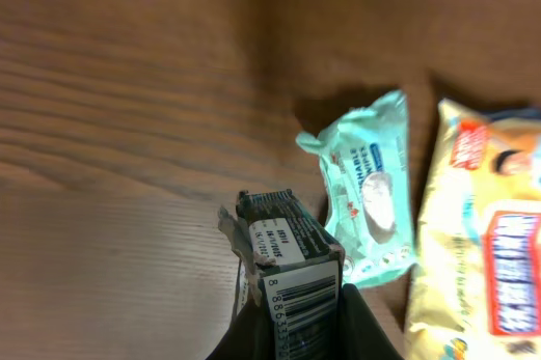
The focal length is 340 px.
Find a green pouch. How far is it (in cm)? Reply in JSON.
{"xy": [360, 149], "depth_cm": 19.5}
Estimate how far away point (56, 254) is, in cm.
22.6
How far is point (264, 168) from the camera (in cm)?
22.5
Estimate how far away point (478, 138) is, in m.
0.20
